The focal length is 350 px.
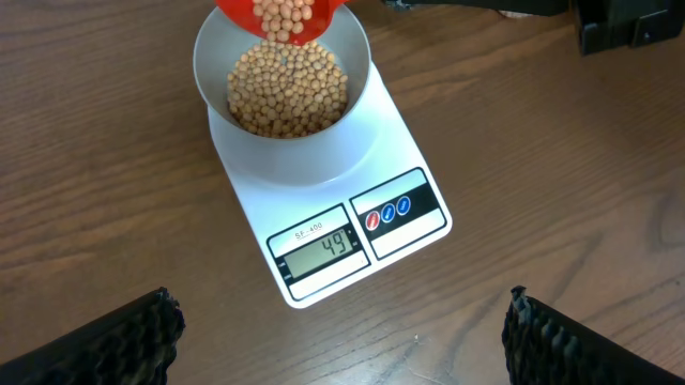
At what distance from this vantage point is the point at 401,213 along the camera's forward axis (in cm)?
28.9

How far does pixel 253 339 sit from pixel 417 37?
12.41 inches

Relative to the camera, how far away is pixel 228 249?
290 millimetres

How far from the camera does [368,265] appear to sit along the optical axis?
0.924 feet

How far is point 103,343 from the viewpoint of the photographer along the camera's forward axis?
0.07m

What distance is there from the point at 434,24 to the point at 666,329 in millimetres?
355

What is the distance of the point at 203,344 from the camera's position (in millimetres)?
274

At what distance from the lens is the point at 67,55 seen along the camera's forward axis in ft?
1.02

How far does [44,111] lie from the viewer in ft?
0.98

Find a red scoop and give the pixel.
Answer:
(280, 16)

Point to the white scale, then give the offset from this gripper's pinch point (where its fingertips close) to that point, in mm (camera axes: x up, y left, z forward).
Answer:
[333,231], offset (3, 8, 185)

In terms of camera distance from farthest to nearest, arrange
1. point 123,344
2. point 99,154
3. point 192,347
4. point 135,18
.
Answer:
point 135,18 → point 99,154 → point 192,347 → point 123,344

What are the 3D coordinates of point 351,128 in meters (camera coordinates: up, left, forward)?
(0.051, -0.005, 0.277)

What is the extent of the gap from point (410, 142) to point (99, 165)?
267mm

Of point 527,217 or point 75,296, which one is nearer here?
point 75,296

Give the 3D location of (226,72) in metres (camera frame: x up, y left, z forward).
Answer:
(0.092, 0.090, 0.263)

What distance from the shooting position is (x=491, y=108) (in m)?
0.34

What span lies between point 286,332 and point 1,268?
0.23 m
